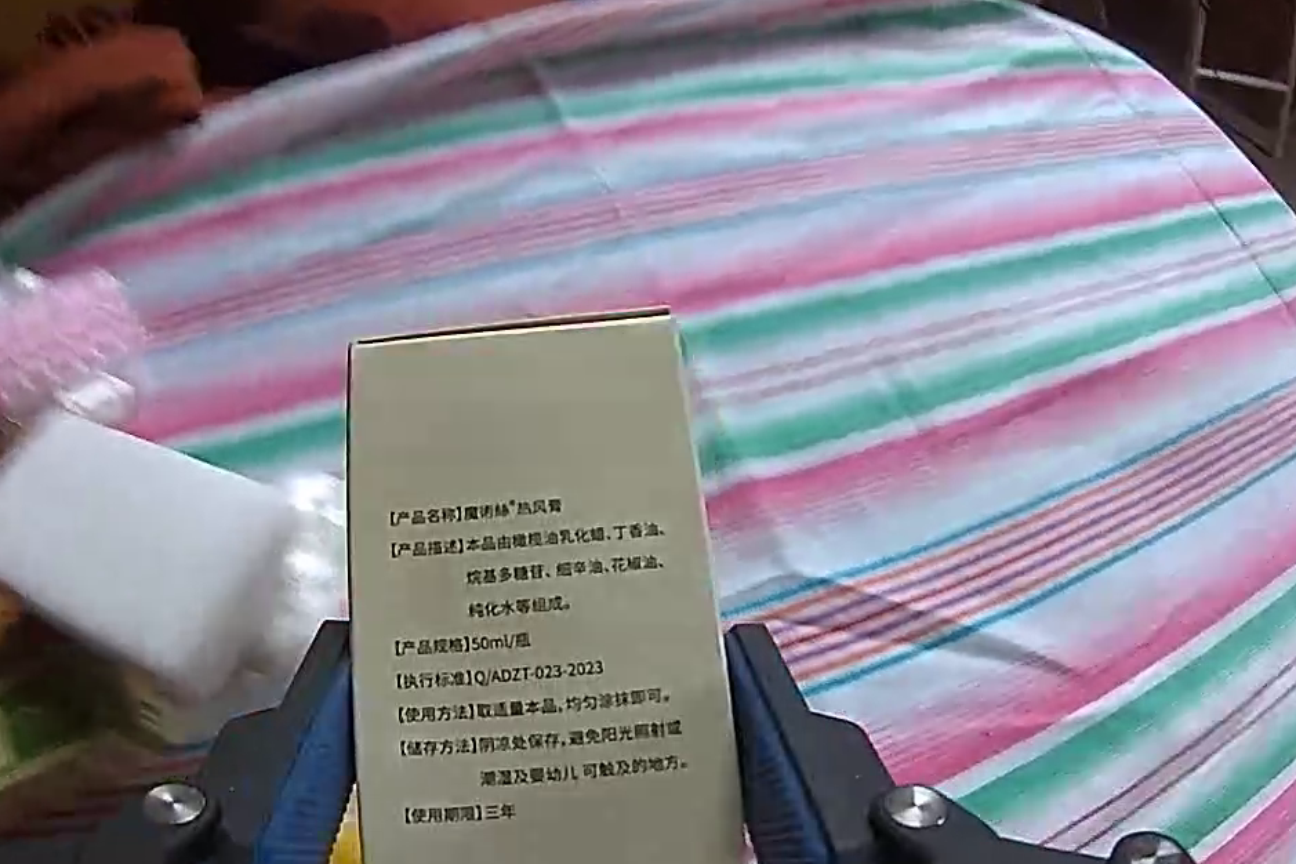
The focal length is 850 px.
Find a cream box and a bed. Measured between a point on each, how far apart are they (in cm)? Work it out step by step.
Cream box: at (548, 667), depth ≈ 11.4 cm
Bed: at (1045, 418), depth ≈ 27.6 cm
Offset in the image plane ≈ 19.0 cm
Depth offset = 27.6 − 11.4 = 16.2 cm
Straight-line distance = √(offset in the image plane² + depth offset²) = √(19.0² + 16.2²) = 25.0 cm
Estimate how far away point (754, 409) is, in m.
0.283
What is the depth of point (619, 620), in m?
0.117
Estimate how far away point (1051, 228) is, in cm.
33.0
